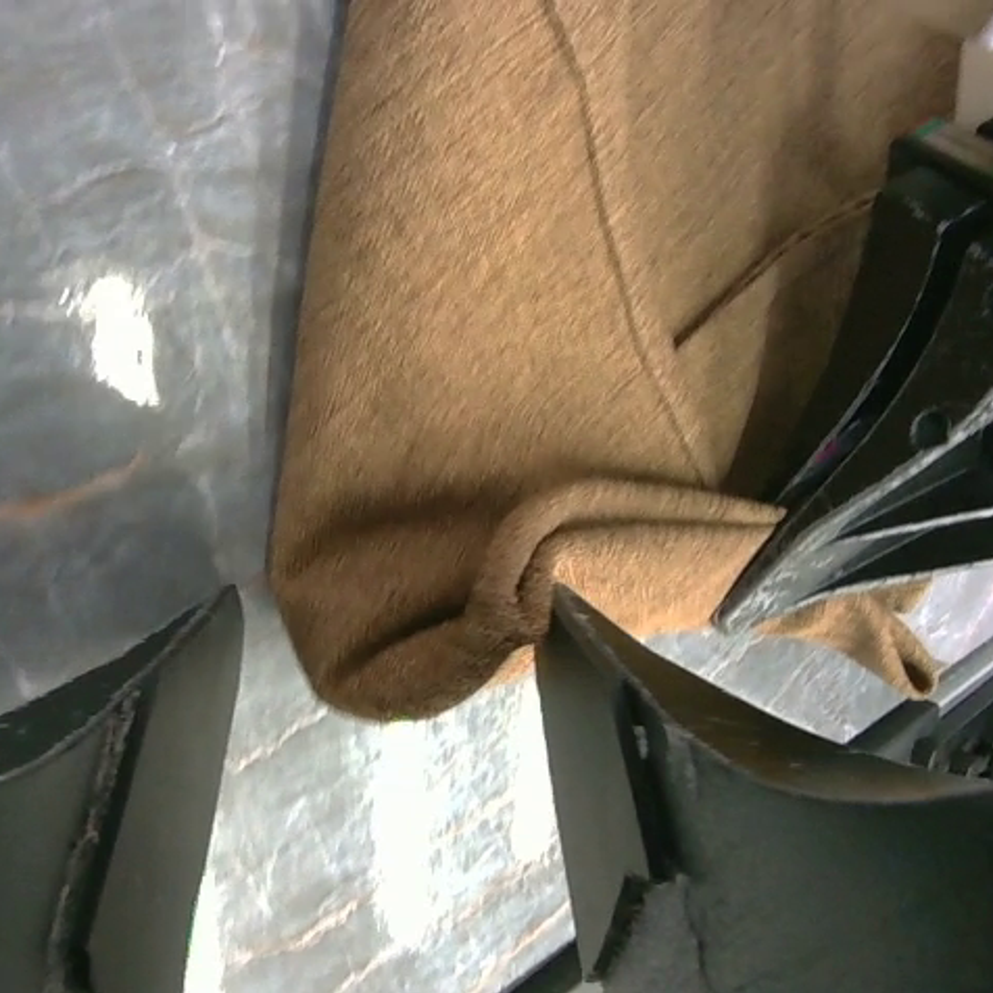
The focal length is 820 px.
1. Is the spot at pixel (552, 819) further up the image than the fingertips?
No.
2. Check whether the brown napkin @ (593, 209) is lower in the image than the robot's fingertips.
No.
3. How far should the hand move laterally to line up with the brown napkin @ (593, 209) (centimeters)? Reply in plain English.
Probably 4.4 cm to the right.
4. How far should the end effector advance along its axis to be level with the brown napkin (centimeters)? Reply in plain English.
The brown napkin is 7.6 cm ahead.
